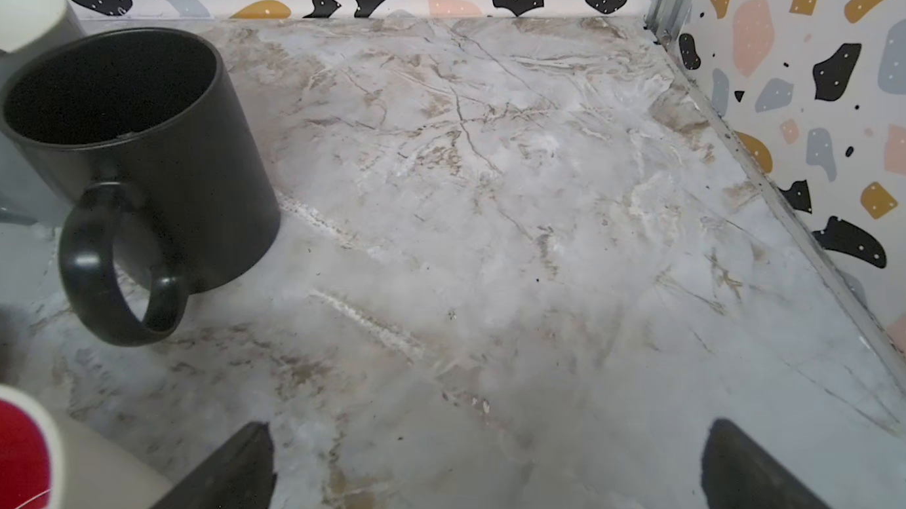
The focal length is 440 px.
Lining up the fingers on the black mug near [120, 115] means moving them eighteen centimetres to the left and two centimetres up.
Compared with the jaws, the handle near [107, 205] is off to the left.
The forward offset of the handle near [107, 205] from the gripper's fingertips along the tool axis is nine centimetres.
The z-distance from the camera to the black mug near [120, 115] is twenty-two centimetres.
